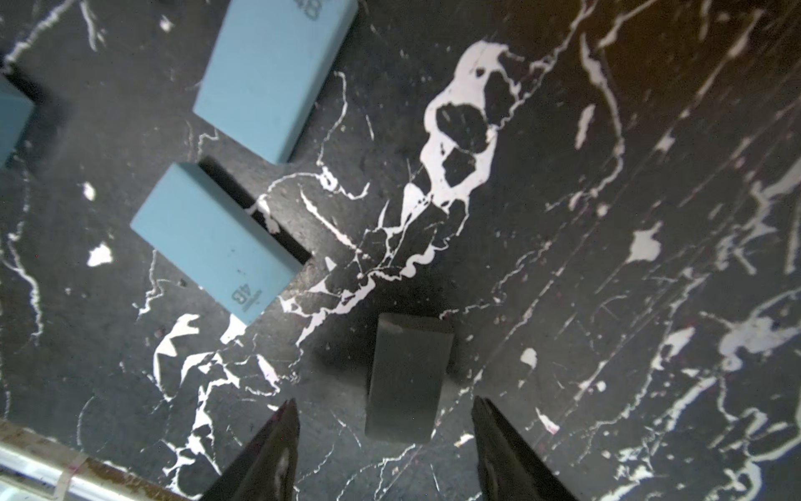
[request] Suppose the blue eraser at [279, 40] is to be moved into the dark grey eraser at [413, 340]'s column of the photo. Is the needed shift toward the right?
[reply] Yes
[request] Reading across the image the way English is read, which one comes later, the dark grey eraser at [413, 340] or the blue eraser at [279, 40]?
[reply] The dark grey eraser
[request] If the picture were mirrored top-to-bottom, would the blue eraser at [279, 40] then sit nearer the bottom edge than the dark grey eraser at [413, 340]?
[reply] Yes
